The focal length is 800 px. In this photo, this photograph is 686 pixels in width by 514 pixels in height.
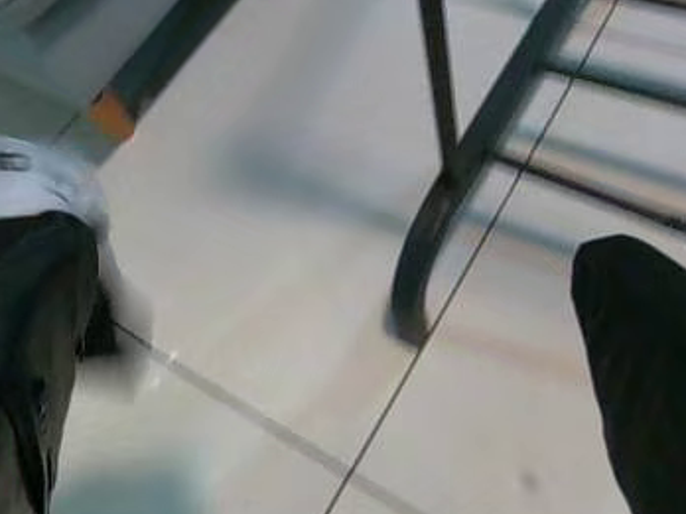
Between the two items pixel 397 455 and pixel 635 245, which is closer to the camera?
pixel 635 245

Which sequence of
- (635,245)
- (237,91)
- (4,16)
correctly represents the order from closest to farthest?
(635,245) < (4,16) < (237,91)

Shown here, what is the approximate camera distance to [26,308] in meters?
0.08

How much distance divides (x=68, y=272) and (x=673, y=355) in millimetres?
66

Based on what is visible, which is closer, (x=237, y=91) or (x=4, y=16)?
(x=4, y=16)

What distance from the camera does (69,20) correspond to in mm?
695

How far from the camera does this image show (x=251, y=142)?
85.6 cm

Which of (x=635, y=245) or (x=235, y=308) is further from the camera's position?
(x=235, y=308)

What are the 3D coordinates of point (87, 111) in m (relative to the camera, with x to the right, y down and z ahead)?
(-0.266, -0.151, 0.803)

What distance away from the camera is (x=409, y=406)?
2.282 feet

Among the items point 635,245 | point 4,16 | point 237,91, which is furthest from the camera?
point 237,91

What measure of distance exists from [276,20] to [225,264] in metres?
0.32

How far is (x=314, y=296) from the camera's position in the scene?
0.76 metres

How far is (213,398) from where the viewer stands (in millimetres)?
737

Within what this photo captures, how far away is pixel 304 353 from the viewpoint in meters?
0.74

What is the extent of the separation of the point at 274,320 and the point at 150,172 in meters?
0.24

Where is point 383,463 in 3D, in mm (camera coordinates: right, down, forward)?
(31, 166, 679)

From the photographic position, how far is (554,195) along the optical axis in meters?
0.75

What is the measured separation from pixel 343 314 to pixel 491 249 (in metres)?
0.15

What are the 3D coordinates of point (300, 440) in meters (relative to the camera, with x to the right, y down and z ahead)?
(-0.038, 0.155, 0.703)

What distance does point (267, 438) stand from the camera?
0.71 metres

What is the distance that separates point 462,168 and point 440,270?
0.15 metres

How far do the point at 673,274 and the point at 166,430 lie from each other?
68.9cm
